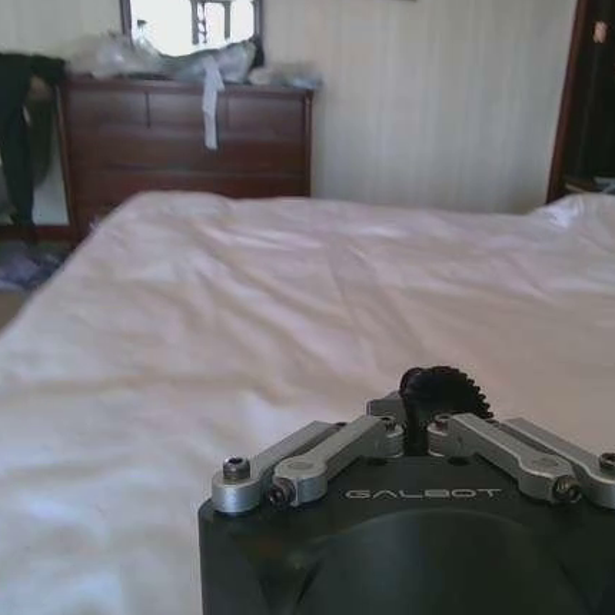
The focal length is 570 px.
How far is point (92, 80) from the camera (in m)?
2.51
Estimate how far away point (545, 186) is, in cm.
359.0
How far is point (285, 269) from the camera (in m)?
0.93
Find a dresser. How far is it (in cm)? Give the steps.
Pixel: (133, 135)
Opposite edges: (63, 158), (309, 158)
Apparent span = 309 - 63 = 246 px
Physical span ≈ 114.2 cm
Distance from the camera = focal length * physical span / apparent span = 570 * 114.2 / 246 = 264.6 cm
